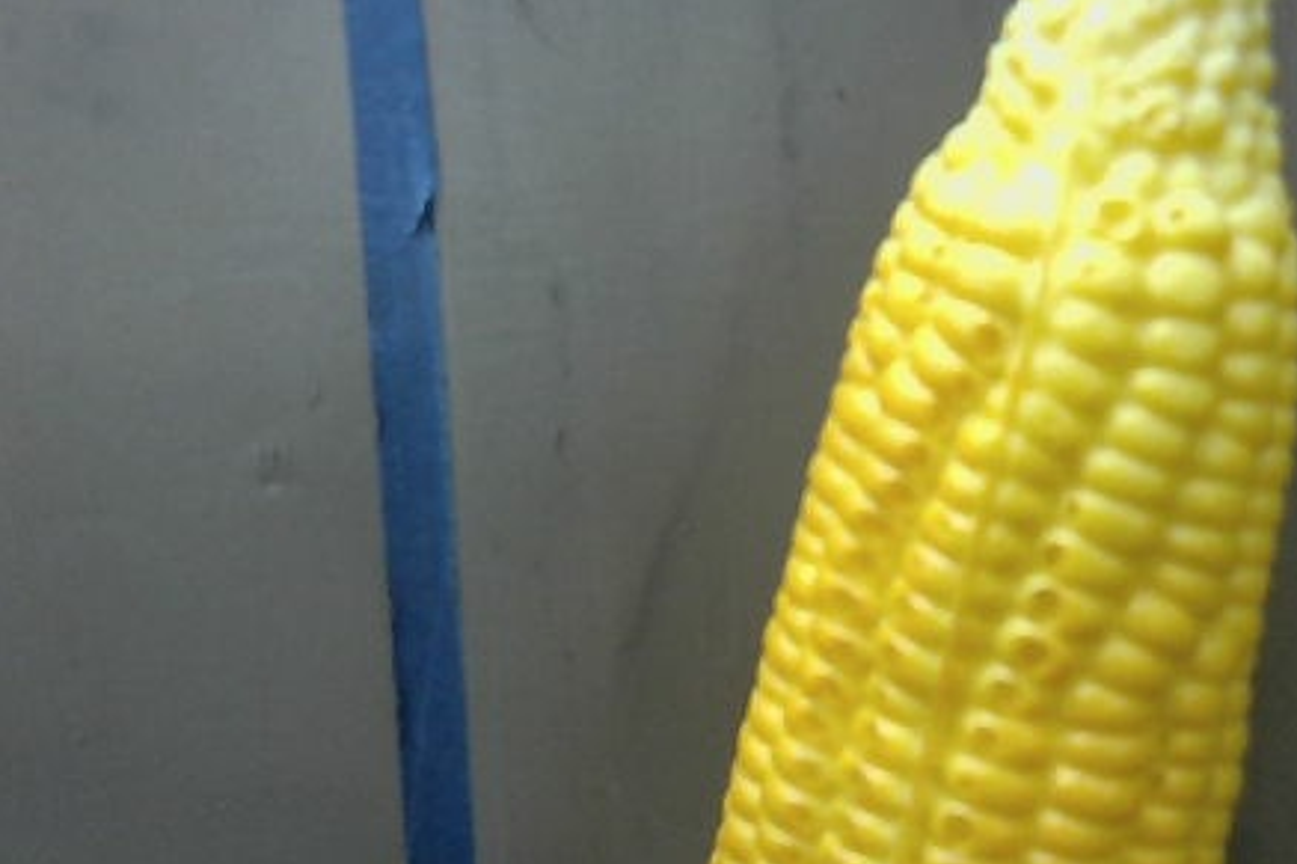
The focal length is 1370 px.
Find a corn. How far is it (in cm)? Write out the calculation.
Pixel: (969, 862)
Opposite edges: (818, 449), (1270, 547)
Apparent size = √((1270 − 818)² + (547 − 449)²) = 463 px
Physical size ≈ 4.1 cm
Depth = focal length × physical size / apparent size = 1370 × 4.1 / 463 = 12.1 cm
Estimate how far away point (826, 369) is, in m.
0.159
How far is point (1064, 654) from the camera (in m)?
0.114
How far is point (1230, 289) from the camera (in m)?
0.113
